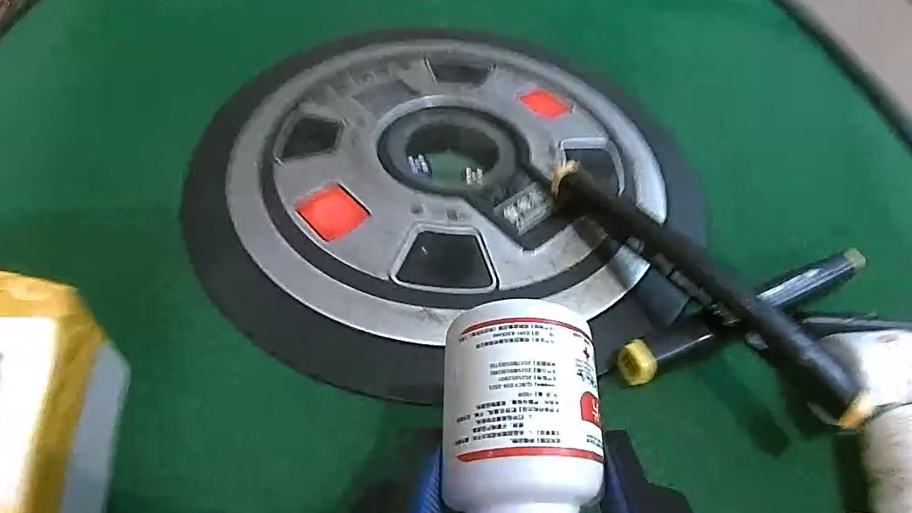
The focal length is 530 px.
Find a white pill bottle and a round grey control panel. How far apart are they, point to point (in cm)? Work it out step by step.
White pill bottle: at (524, 401), depth ≈ 11.5 cm
Round grey control panel: at (443, 195), depth ≈ 21.0 cm
Difference in the image plane ≈ 7.3 cm
Depth difference = 21.0 - 11.5 = 9.5 cm
Total distance = √(difference in the image plane² + depth difference²) = √(7.3² + 9.5²) = 12.0 cm
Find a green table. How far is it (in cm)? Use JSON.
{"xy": [186, 58], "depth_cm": 24.2}
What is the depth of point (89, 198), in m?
0.176
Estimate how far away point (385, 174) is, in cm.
21.1
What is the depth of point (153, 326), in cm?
15.4
